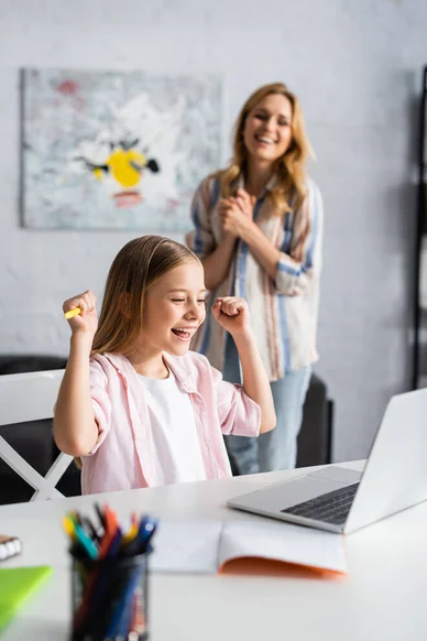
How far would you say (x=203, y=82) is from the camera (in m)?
3.55

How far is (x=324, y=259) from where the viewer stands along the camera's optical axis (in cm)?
375

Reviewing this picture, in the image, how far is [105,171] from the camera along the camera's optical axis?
350cm

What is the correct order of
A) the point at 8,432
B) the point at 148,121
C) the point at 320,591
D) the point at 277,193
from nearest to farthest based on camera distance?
the point at 320,591
the point at 277,193
the point at 8,432
the point at 148,121

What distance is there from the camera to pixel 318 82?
3661 millimetres

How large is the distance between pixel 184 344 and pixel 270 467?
971 mm

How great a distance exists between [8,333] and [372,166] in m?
1.64

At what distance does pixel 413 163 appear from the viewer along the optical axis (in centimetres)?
380

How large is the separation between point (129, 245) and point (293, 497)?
0.56m

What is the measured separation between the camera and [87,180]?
3490 mm

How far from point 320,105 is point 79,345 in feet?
8.72

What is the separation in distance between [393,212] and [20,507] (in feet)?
9.48

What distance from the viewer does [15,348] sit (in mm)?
3543

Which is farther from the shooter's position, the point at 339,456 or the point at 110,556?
the point at 339,456

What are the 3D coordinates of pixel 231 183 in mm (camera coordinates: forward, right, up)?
(2446, 49, 372)

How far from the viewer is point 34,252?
11.5ft

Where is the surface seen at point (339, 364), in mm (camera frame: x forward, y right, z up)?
(3798, 532, -183)

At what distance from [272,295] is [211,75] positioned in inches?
58.3

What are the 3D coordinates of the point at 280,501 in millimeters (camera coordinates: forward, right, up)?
(1198, 89, -241)

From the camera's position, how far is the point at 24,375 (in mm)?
1542

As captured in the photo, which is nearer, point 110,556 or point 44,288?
point 110,556

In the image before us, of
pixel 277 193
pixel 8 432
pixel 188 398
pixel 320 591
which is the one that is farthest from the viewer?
pixel 8 432

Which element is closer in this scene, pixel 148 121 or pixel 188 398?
pixel 188 398
